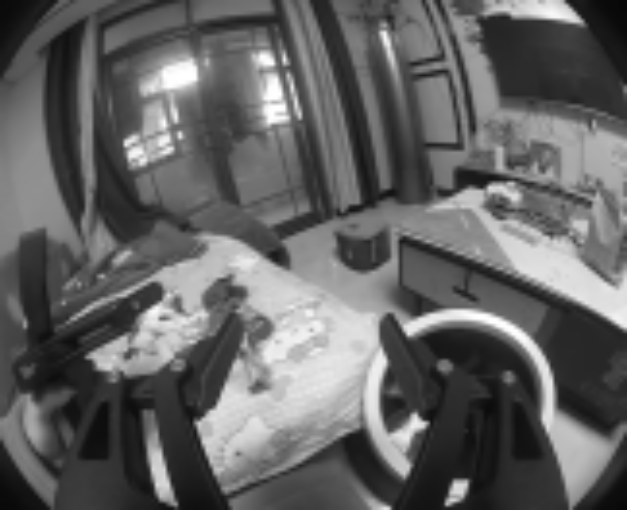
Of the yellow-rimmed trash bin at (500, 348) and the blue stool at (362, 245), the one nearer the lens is the yellow-rimmed trash bin.
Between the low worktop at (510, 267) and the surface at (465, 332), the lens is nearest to the surface at (465, 332).
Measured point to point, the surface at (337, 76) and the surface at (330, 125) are forty-eight centimetres apart.
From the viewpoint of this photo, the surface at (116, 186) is one hundred eighteen centimetres away.
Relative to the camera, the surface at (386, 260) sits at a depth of one hundred forty centimetres.
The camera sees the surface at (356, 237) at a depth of one hundred twenty-nine centimetres.
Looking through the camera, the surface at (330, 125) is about one hundred eighty-one centimetres away.
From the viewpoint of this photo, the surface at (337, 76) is one hundred sixty-three centimetres away.
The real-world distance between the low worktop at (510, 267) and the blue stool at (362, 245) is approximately eighty-six centimetres.
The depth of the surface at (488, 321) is twenty-eight centimetres.
